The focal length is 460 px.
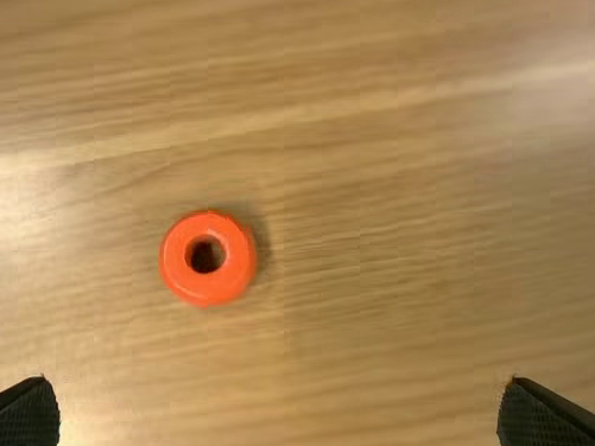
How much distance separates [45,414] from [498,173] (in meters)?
0.22

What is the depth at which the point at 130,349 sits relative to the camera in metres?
0.20

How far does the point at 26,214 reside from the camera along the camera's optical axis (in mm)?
212

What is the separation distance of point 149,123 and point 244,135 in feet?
0.15

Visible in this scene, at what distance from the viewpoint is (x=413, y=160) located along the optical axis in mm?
232

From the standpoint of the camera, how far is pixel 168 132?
225 millimetres

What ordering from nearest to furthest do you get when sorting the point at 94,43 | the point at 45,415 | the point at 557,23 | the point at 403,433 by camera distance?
the point at 45,415
the point at 403,433
the point at 94,43
the point at 557,23

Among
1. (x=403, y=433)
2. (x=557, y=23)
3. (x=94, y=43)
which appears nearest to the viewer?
(x=403, y=433)

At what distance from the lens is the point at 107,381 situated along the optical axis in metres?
0.20

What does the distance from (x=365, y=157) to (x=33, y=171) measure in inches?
6.35

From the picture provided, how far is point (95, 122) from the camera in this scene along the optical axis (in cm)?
22.4

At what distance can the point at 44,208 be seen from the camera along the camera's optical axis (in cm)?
21.3

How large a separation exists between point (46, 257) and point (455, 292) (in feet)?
0.63

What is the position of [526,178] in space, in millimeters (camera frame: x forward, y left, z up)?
(235, -114, 22)

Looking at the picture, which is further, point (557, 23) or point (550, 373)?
point (557, 23)

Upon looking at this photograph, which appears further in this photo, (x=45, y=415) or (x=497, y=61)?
(x=497, y=61)

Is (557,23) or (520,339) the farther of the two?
(557,23)

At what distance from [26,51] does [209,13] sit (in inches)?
3.75

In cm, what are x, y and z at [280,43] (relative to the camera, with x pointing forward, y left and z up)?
(23.9, 0.9, 9.3)

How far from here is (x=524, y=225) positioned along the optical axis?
9.03 inches

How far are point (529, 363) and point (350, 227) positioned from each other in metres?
0.10

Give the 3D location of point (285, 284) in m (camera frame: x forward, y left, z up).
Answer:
(0.215, 0.006, -0.028)

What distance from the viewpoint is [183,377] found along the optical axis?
203 mm
